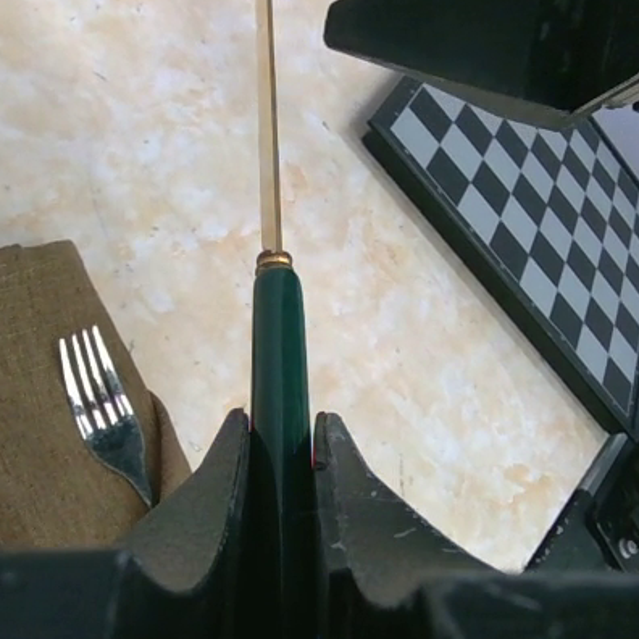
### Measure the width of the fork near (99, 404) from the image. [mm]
Approx. 23 millimetres.

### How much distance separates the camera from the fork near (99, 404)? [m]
Approx. 0.273 metres.

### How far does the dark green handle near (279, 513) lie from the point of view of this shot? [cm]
Approx. 11.6 centimetres.

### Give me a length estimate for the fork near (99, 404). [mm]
Approx. 66 millimetres.

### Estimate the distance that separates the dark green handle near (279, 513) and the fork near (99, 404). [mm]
Approx. 173 millimetres.

